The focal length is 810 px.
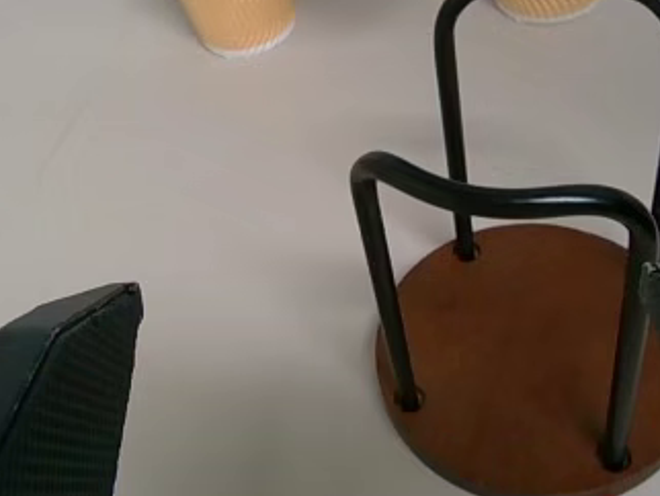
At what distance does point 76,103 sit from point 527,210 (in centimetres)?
29.2

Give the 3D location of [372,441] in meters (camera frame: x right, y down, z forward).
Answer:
(0.013, 0.060, 0.255)

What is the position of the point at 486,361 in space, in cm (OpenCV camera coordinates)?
(4.8, 3.5, 25.4)

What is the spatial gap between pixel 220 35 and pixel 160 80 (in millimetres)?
37

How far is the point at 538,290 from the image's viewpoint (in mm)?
266

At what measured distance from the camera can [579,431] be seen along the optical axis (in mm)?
235

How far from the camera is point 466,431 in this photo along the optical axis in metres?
0.241

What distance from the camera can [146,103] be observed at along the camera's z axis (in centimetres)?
38.2

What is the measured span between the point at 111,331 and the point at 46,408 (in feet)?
0.069

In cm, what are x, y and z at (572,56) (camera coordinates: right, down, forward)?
(10.6, -8.4, 35.2)

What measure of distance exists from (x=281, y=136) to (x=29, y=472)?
29.0cm

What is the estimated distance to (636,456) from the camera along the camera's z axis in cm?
22.7

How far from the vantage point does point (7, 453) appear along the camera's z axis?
66 millimetres

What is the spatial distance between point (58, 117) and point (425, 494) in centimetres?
25.5

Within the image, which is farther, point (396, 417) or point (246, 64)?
point (246, 64)

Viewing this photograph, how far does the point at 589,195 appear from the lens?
15.6 centimetres

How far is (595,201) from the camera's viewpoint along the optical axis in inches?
6.13

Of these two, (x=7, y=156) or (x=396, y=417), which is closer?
(x=396, y=417)

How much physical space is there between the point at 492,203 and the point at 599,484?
0.107 meters

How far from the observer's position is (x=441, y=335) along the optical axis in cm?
26.2
